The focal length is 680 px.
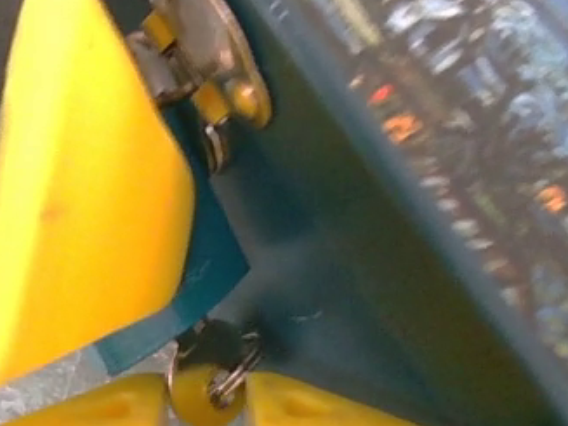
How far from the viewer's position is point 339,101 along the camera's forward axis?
0.065 metres

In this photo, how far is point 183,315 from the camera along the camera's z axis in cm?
8.1

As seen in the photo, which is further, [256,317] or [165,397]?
[256,317]

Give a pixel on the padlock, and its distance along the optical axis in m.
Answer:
(198, 397), 0.096 m

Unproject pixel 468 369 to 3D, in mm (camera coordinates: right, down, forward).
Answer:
(19, 16, 74)

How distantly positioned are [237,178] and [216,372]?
1.14 inches

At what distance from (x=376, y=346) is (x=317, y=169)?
2.6 cm

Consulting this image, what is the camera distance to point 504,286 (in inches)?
2.58

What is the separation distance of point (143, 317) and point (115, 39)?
1.14 inches

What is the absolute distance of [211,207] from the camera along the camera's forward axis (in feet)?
0.279

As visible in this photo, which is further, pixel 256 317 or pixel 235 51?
pixel 256 317

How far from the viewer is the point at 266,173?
81 millimetres

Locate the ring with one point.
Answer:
[231, 367]

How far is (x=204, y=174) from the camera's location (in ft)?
0.278

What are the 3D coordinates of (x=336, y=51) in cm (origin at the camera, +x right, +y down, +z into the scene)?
(0.5, -1.6, 6.6)

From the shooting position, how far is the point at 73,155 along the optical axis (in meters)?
0.051

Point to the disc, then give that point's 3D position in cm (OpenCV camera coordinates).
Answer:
(204, 42), at (-0.9, -1.8, 7.2)

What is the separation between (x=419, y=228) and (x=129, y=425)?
0.038 m

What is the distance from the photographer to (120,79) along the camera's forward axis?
57mm

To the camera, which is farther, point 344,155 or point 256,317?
point 256,317
